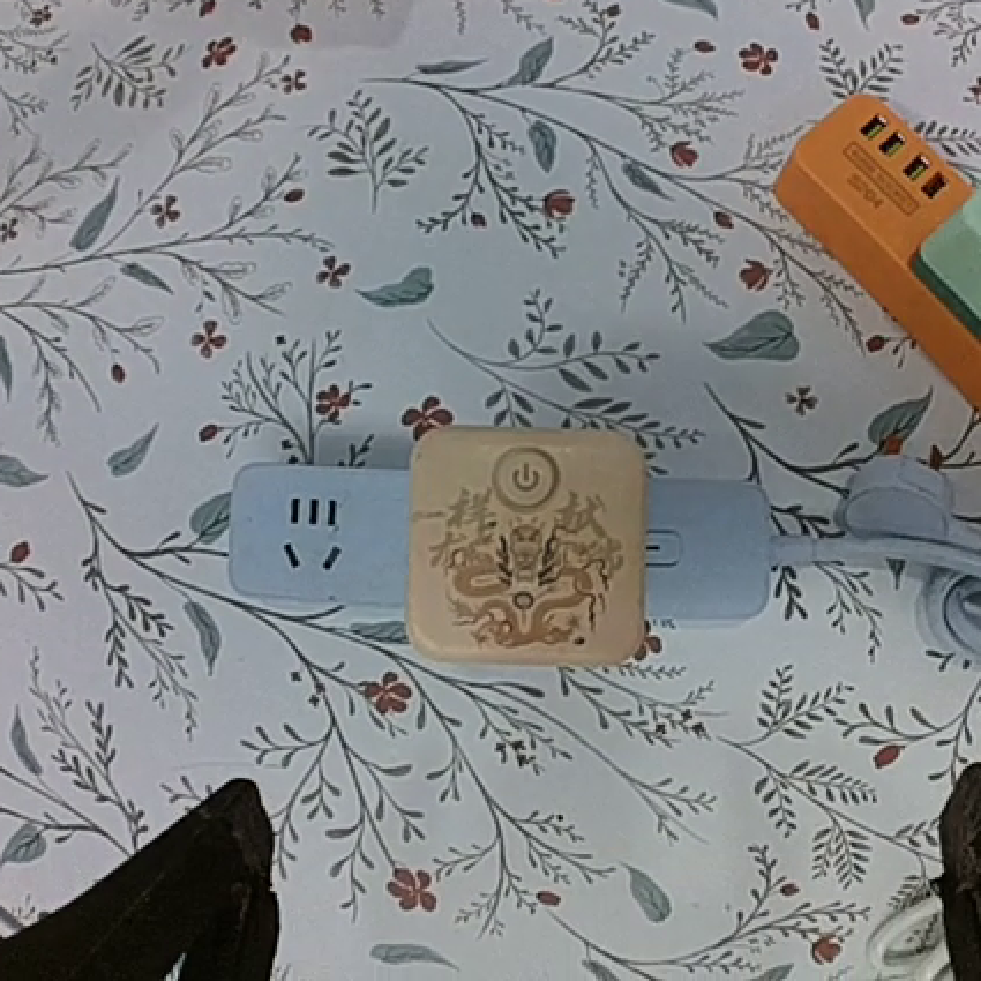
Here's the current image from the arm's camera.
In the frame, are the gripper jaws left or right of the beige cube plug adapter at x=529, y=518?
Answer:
Right.
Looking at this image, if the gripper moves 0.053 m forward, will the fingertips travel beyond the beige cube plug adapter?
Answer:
No.
